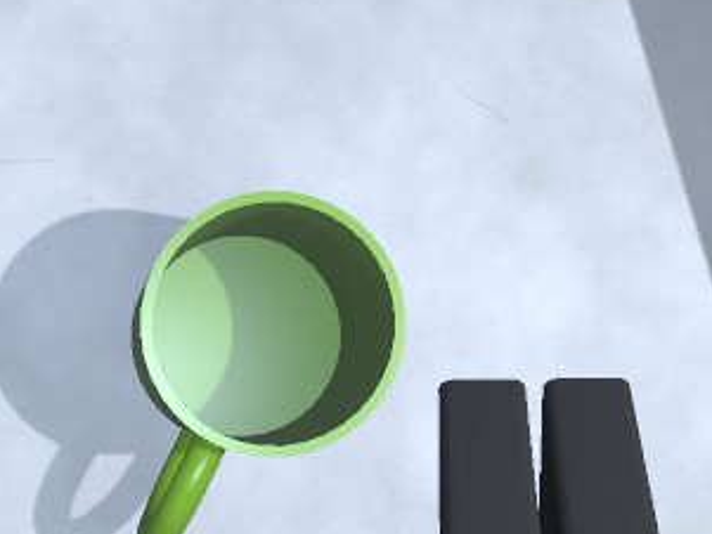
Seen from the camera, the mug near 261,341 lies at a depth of 52.8 cm.
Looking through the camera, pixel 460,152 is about 54.8 cm away.
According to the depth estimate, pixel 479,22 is 55.2 cm from the camera.
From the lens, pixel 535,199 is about 55.1 cm away.
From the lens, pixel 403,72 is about 54.7 cm away.
